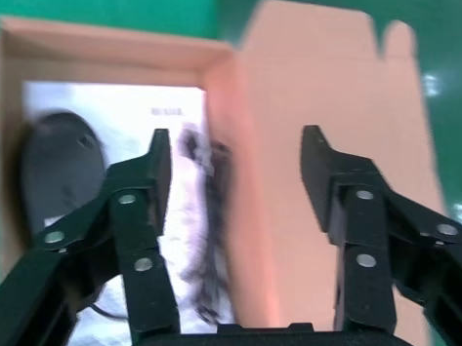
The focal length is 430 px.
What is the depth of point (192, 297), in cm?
31.5
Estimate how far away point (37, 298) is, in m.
0.084
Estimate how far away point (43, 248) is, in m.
0.098
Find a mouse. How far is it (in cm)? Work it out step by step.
Location: (59, 168)
Edge pixels: (18, 188), (98, 138)
Size in pixels = sqrt((98 - 18)^2 + (188 - 138)^2) = 94 px
True size: about 5.9 cm
Distance = focal length * true size / size in pixels = 430 * 5.9 / 94 = 27.0 cm
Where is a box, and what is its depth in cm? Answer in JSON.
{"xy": [108, 46], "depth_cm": 30.2}
